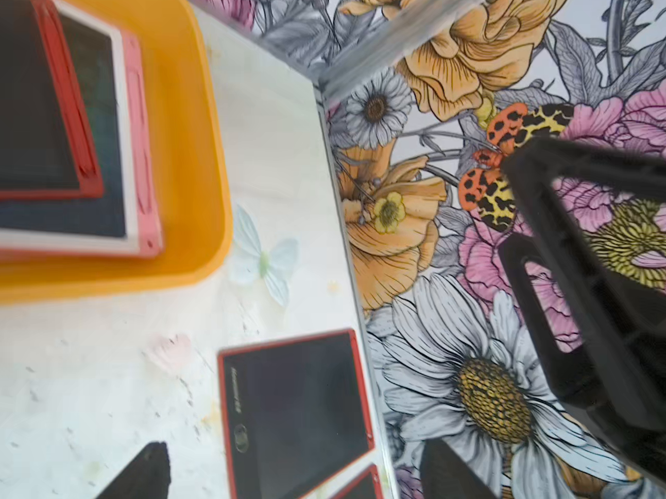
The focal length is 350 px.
Q1. Going 10 in along the direction the fingers point: short of the red-framed tablet at column 294, row 401 still? Write 1 for yes and 0 for no.
A1. 0

